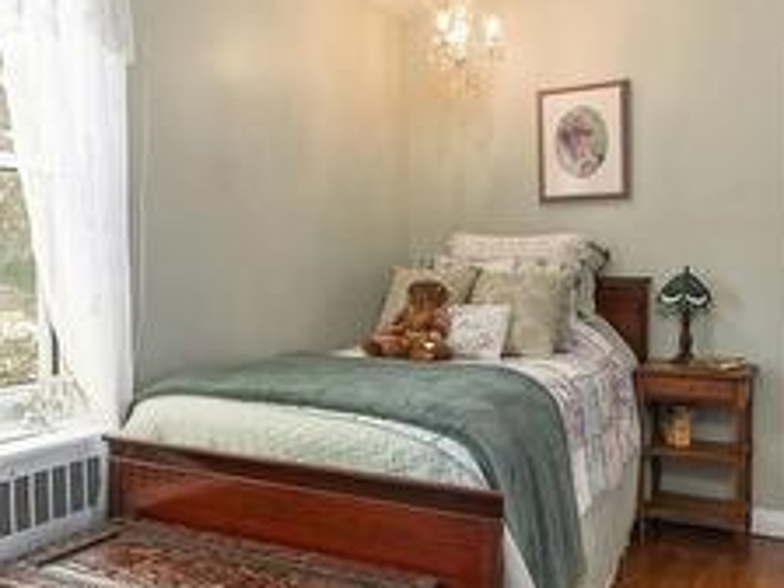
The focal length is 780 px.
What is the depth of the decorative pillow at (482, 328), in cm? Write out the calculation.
Edges: (448, 332), (508, 332)
Physical size ~ 23.1 cm
Size in the image = 508 - 448 = 60 px
Distance from the camera = focal length * physical size / size in the image = 780 * 23.1 / 60 = 300.3 cm
